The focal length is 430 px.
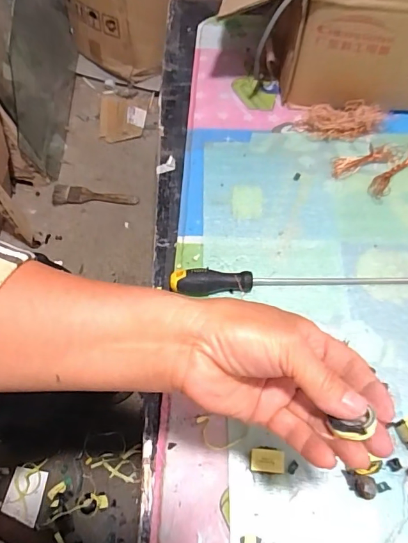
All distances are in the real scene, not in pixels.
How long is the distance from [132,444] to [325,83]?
638mm

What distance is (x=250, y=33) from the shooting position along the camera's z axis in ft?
2.636

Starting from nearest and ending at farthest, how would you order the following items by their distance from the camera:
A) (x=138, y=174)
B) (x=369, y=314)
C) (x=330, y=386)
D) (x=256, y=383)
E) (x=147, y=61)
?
(x=330, y=386), (x=256, y=383), (x=369, y=314), (x=138, y=174), (x=147, y=61)

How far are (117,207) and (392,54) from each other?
0.604 meters

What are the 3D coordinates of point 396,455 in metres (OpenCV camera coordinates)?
(0.186, 0.178, 0.416)

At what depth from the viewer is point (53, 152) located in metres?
1.042

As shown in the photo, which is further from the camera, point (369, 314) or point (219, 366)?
point (369, 314)

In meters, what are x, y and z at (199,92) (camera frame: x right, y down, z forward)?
(-0.008, -0.296, 0.713)

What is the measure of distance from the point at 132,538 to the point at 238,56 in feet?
2.628

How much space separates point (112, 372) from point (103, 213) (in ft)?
2.405

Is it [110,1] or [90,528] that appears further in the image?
[110,1]

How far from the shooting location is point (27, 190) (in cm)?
98.4

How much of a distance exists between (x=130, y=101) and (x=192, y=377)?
1.036 metres

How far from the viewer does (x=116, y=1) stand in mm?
1018

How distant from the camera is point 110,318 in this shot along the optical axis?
0.262 metres

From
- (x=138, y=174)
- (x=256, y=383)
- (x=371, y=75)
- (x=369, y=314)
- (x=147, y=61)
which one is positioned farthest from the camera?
(x=147, y=61)

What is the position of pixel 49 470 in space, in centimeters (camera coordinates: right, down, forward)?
(-24.5, 31.6, 68.3)

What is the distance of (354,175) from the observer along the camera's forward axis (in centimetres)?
61.0

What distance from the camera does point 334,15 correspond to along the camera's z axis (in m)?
0.548

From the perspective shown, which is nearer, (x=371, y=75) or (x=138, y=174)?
(x=371, y=75)

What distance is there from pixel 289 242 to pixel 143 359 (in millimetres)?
341

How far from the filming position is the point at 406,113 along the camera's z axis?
673 mm

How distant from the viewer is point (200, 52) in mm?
764
